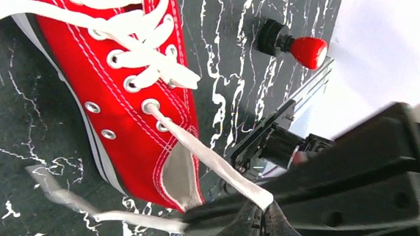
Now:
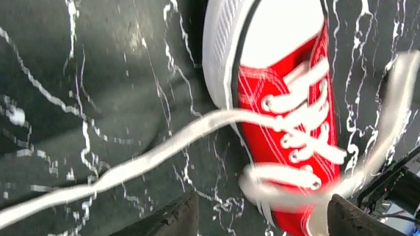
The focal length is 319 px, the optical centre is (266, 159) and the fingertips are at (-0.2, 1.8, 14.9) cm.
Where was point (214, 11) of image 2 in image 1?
out of view
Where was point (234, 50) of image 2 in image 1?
out of view
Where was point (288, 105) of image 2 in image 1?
[111, 1]
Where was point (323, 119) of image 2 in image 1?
[167, 36]
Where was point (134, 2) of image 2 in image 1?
out of view
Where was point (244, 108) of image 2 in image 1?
out of view
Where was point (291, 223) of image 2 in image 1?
[141, 181]
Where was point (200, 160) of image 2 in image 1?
out of view
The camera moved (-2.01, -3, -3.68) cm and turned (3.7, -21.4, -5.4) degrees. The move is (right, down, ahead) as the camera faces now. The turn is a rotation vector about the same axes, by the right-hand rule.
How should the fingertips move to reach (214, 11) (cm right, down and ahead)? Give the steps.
Same point in image 1: out of view, so can't triangulate
Estimated depth ≈ 15.8 cm
Right of the camera = (x - centre x) * depth / focal length = (214 - 266) * 15.8 / 319 = -2.6 cm
Down from the camera = (y - centre y) * depth / focal length = (11 - 159) * 15.8 / 319 = -7.3 cm
From the fingertips = (right, down, depth) - fingertips = (-2.6, -7.3, 15.8) - (-0.2, 1.8, 14.9) = (-2.4, -9.1, 0.9) cm
Between the fingers? no
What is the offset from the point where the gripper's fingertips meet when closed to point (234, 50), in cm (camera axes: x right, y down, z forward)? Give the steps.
Same point in image 1: out of view, so can't triangulate
Estimated depth ≈ 16.2 cm
Right of the camera = (x - centre x) * depth / focal length = (234 - 266) * 16.2 / 319 = -1.6 cm
Down from the camera = (y - centre y) * depth / focal length = (50 - 159) * 16.2 / 319 = -5.5 cm
From the fingertips = (right, down, depth) - fingertips = (-1.6, -5.5, 16.2) - (-0.2, 1.8, 14.9) = (-1.4, -7.3, 1.3) cm
Between the fingers? no
